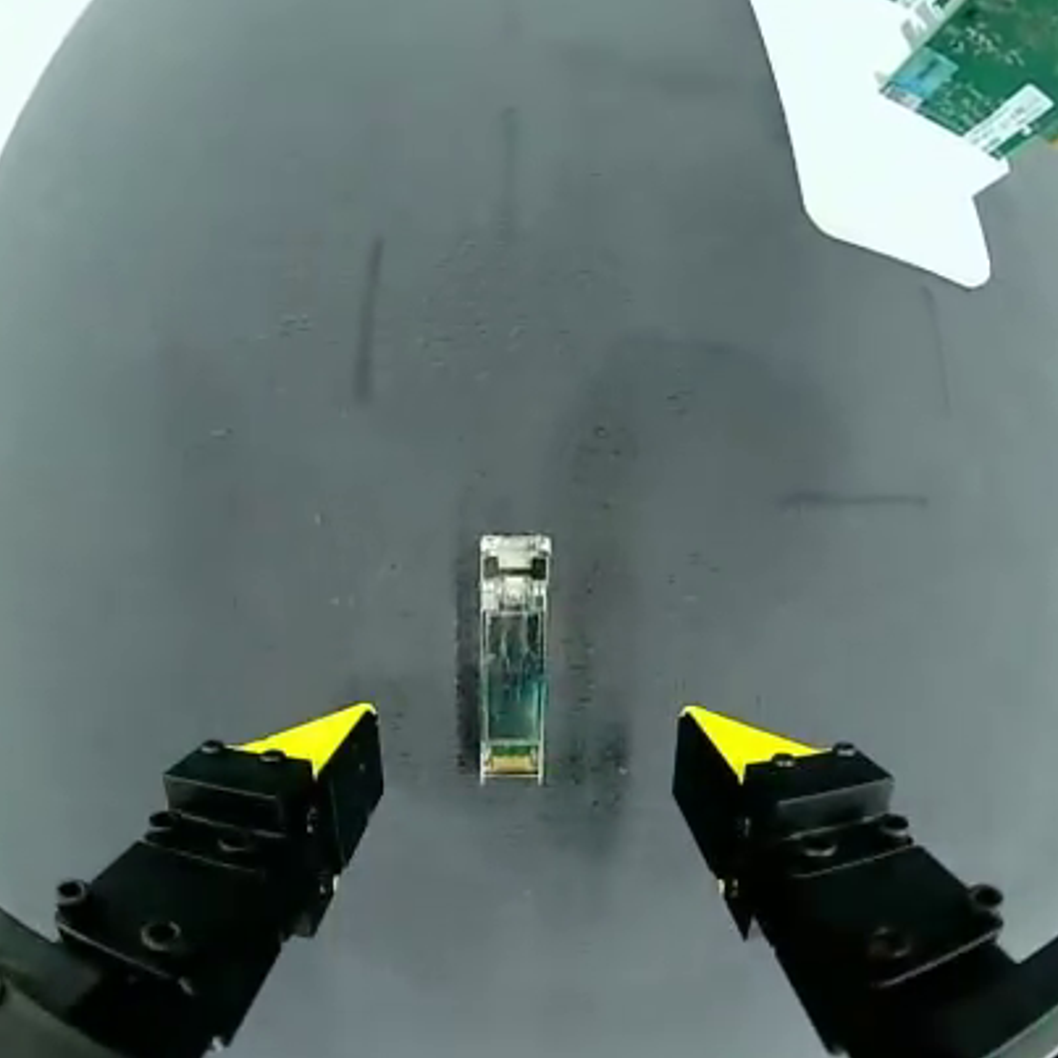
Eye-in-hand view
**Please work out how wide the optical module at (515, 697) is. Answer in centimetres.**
1.5 cm

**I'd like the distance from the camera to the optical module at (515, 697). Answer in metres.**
0.117 m

